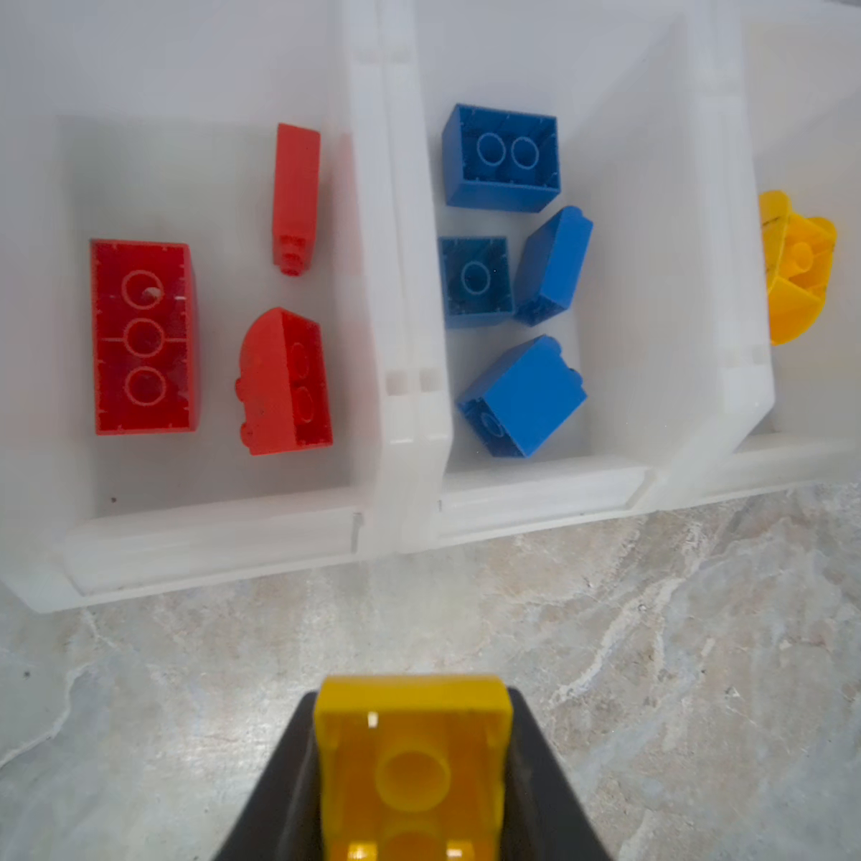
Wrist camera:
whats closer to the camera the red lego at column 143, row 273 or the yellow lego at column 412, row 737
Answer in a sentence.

When the red lego at column 143, row 273 and the yellow lego at column 412, row 737 are compared by distance to the camera, the closer is the yellow lego.

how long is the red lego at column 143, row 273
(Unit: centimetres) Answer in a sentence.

At its longest, the red lego at column 143, row 273 measures roughly 6.4 cm.

